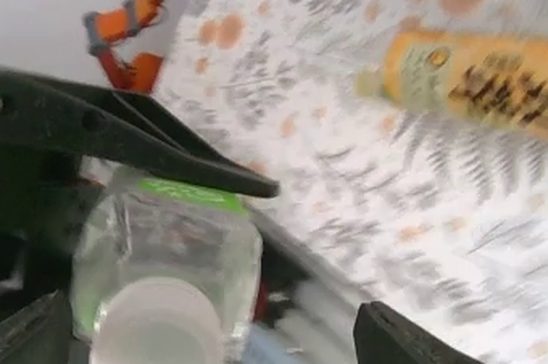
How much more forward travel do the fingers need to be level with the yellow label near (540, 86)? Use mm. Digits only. 229
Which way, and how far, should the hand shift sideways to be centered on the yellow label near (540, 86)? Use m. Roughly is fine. right: 0.19
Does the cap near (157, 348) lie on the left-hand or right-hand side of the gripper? left
